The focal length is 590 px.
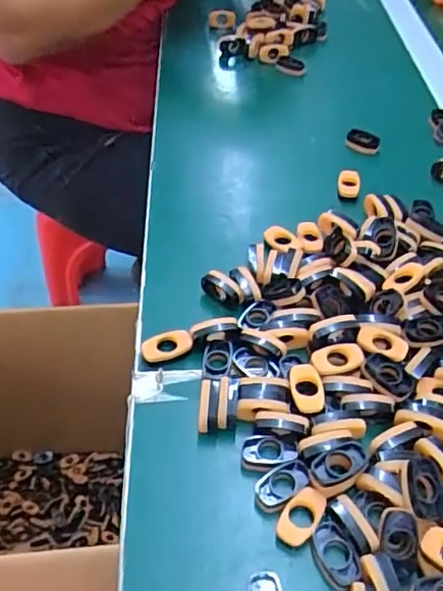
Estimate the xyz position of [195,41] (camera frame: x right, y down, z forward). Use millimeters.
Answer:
(-33, -324, 776)

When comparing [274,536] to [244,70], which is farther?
[244,70]

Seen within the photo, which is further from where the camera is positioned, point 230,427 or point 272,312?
point 272,312

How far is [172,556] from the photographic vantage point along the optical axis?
299 millimetres

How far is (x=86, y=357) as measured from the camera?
89.3cm

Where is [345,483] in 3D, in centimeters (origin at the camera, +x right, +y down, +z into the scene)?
(6.8, 10.3, 31.1)

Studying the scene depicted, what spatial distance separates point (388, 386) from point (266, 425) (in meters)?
0.080

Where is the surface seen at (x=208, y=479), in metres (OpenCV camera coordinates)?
(-0.008, 0.106, 0.332)

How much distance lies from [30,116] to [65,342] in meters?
0.315

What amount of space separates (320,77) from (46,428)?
0.714 m

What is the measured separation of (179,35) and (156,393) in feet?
1.913

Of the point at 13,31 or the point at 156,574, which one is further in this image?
the point at 13,31

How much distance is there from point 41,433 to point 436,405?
2.724 ft

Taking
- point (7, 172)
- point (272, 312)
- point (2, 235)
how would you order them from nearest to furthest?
point (272, 312) < point (7, 172) < point (2, 235)

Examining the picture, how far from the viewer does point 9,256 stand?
75.30 inches

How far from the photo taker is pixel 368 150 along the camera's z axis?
0.568 metres

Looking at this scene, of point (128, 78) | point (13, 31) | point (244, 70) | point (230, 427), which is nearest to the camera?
point (230, 427)

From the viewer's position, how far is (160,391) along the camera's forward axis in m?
0.373

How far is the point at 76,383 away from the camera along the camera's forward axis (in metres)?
0.935

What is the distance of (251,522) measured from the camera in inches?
12.44

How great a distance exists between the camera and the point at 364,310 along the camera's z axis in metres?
0.394

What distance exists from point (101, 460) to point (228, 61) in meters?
0.715

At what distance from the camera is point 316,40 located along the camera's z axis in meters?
0.731
